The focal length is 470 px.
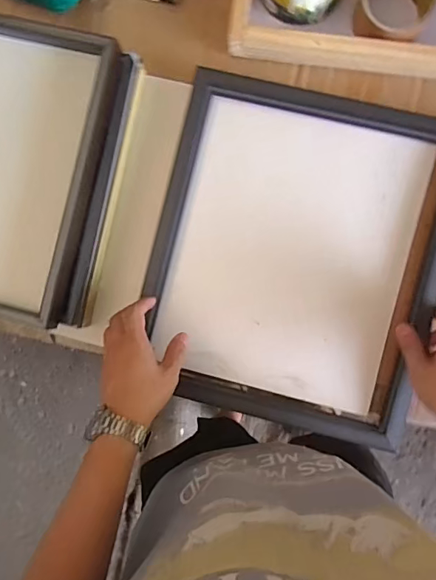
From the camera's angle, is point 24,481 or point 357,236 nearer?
point 357,236

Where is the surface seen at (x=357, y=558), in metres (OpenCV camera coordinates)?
(0.104, 0.201, 0.349)

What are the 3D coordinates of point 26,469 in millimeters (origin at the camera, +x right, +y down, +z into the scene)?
(-567, 534, 1367)

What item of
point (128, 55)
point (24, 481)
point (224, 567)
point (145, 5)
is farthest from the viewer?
point (24, 481)

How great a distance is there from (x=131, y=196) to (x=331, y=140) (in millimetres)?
256

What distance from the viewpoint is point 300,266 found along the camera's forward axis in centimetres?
58.9

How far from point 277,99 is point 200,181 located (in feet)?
0.458

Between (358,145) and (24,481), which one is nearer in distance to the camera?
(358,145)

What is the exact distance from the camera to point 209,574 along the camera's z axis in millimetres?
311

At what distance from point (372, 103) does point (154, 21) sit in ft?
0.950

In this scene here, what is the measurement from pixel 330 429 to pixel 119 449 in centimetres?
26.4

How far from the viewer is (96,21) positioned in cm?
60.1

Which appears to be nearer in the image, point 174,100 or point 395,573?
point 395,573

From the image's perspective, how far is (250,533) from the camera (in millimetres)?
357

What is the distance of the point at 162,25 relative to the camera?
1.965ft

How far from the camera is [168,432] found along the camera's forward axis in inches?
51.60

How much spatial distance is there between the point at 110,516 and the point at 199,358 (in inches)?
8.60

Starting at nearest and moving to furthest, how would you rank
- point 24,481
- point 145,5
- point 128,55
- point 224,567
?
1. point 224,567
2. point 128,55
3. point 145,5
4. point 24,481

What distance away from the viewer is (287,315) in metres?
0.587

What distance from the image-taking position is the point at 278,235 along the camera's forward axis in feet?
1.944

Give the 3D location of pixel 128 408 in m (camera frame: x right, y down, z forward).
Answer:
(-0.089, 0.118, 0.463)

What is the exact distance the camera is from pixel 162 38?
60.0cm

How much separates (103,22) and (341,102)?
0.314m
